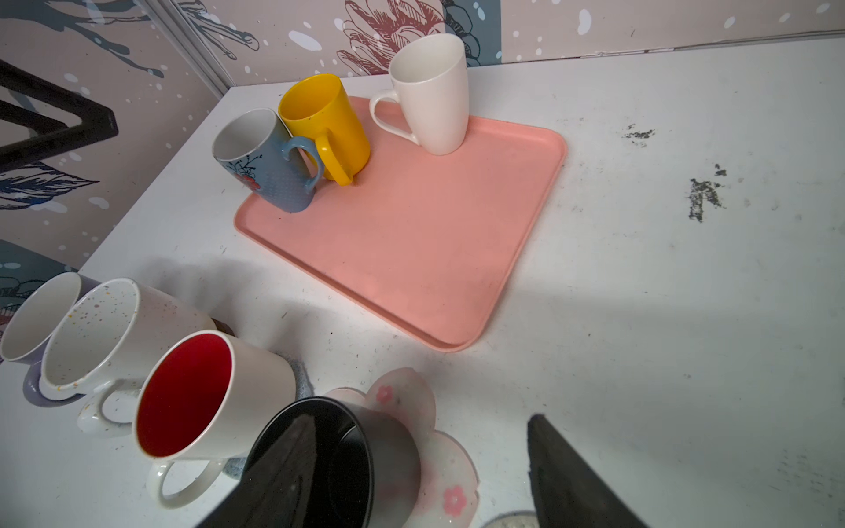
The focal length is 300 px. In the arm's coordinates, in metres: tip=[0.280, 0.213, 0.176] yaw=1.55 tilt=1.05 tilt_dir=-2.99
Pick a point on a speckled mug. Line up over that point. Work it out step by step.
Speckled mug: pixel (130, 339)
Spot straight below the gripper: (478, 447)
Offset right in the picture ≈ -0.257 m
Offset up in the picture ≈ 0.070 m
Picture right, in the arm's axes = (cos(yaw), sin(yaw)) = (cos(1.55), sin(1.55)) = (0.021, 1.000)
Picture up, in the arm's axes = (-sin(yaw), cos(yaw)) = (-1.000, 0.021)
Move = offset right × picture right + offset up × picture up = -0.257 × (0.021, 1.000) + 0.070 × (-1.000, 0.021) = (-0.075, -0.256) m
Target = tip + move = (0.280, 0.213) + (-0.075, -0.256) = (0.205, -0.043) m
Distance to move = √((-0.075)² + (-0.256)²) = 0.267 m
Lined up before the move (within 0.02 m)? 0.267 ≥ 0.02, so no
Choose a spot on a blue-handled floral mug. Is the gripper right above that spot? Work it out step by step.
Blue-handled floral mug: pixel (268, 178)
Spot straight below the gripper: (478, 447)
Offset right in the picture ≈ -0.204 m
Offset up in the picture ≈ 0.250 m
Picture right, in the arm's axes = (cos(yaw), sin(yaw)) = (cos(1.55), sin(1.55)) = (0.021, 1.000)
Picture up, in the arm's axes = (-sin(yaw), cos(yaw)) = (-1.000, 0.021)
Move = offset right × picture right + offset up × picture up = -0.204 × (0.021, 1.000) + 0.250 × (-1.000, 0.021) = (-0.254, -0.199) m
Target = tip + move = (0.280, 0.213) + (-0.254, -0.199) = (0.026, 0.014) m
Distance to move = √((-0.254)² + (-0.199)²) = 0.323 m
Lined up (within 0.02 m)? 0.323 ≥ 0.02, so no
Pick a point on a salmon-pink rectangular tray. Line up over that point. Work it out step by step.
Salmon-pink rectangular tray: pixel (412, 239)
Spot straight below the gripper: (478, 447)
Offset right in the picture ≈ -0.053 m
Offset up in the picture ≈ 0.190 m
Picture right, in the arm's axes = (cos(yaw), sin(yaw)) = (cos(1.55), sin(1.55)) = (0.021, 1.000)
Picture up, in the arm's axes = (-sin(yaw), cos(yaw)) = (-1.000, 0.021)
Move = offset right × picture right + offset up × picture up = -0.053 × (0.021, 1.000) + 0.190 × (-1.000, 0.021) = (-0.191, -0.049) m
Target = tip + move = (0.280, 0.213) + (-0.191, -0.049) = (0.089, 0.164) m
Distance to move = √((-0.191)² + (-0.049)²) = 0.197 m
Lined up before the move (within 0.02 m)? 0.197 ≥ 0.02, so no
